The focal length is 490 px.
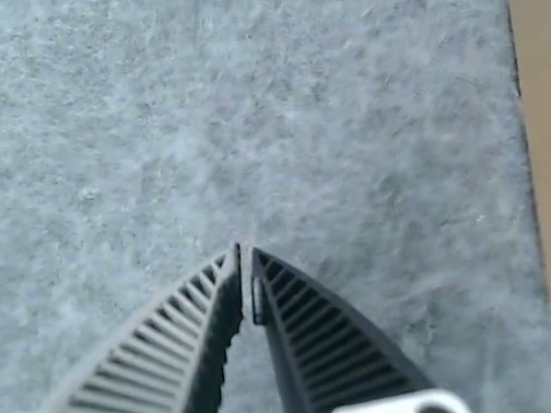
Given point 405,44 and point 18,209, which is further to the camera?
point 405,44

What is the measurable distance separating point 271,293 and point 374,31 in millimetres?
155

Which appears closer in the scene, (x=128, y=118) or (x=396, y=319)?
(x=396, y=319)

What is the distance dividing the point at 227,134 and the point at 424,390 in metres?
0.142

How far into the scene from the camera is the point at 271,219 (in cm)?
18.7

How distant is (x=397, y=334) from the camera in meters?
0.170

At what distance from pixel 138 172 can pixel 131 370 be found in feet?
0.394

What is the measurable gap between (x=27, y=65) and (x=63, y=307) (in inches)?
4.27

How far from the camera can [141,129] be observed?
7.97 inches

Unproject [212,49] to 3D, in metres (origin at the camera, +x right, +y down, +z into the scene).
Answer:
(-0.028, -0.069, 0.218)

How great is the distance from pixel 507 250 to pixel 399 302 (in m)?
0.047

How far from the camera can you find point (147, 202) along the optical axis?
0.623ft

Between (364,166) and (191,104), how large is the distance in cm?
7.6

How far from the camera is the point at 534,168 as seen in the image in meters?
0.186

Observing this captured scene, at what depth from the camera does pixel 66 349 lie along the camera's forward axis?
0.170 metres

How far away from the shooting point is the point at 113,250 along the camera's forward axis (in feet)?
0.600

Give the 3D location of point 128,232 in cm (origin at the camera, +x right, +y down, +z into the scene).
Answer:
(-5.4, 1.0, 18.5)

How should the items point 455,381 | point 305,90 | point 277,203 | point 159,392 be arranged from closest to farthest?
point 159,392, point 455,381, point 277,203, point 305,90

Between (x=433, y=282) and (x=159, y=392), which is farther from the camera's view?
(x=433, y=282)

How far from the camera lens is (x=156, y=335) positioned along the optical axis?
9.4 centimetres

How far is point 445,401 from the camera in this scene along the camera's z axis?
0.245 ft

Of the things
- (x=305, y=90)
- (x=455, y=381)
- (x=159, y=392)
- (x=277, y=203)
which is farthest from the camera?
(x=305, y=90)

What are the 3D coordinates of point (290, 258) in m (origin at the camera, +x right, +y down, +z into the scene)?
(0.005, 0.019, 0.181)
